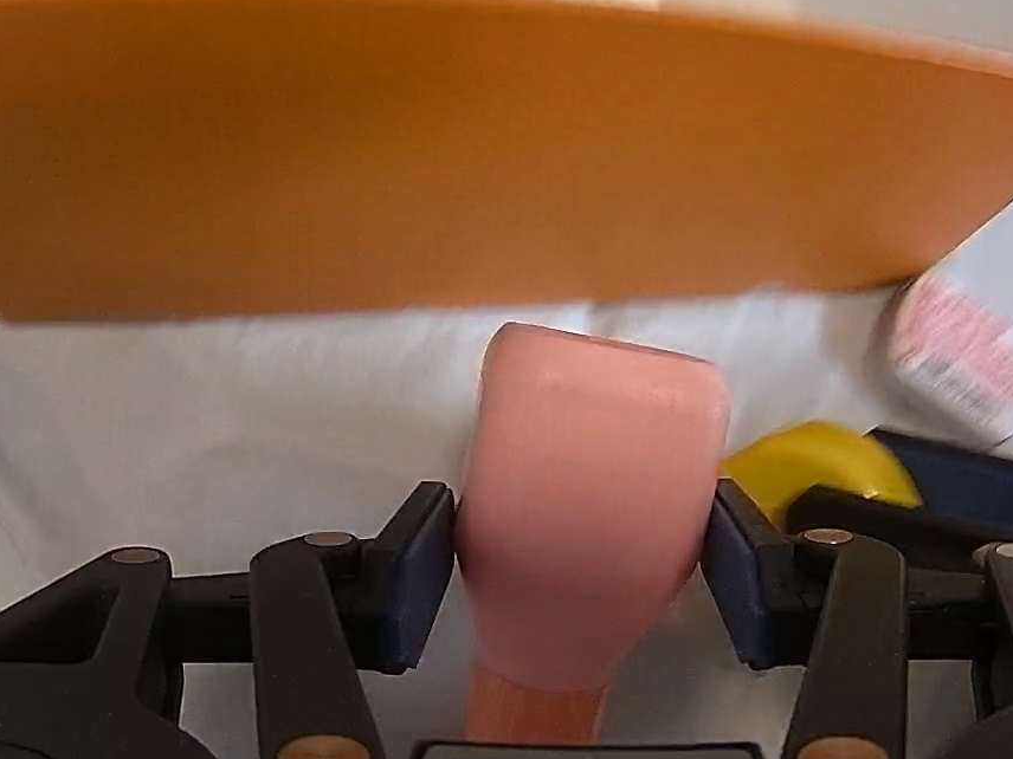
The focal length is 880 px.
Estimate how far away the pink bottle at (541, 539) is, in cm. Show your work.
True size: about 3.8 cm
Edge pixels: (456, 522), (693, 571)
Size in pixels = sqrt((693 - 456)^2 + (571 - 522)^2) = 242 px
Distance from the camera = focal length * true size / size in pixels = 880 * 3.8 / 242 = 13.8 cm
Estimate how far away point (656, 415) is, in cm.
13.2
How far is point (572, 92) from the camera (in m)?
0.172
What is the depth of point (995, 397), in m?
0.280
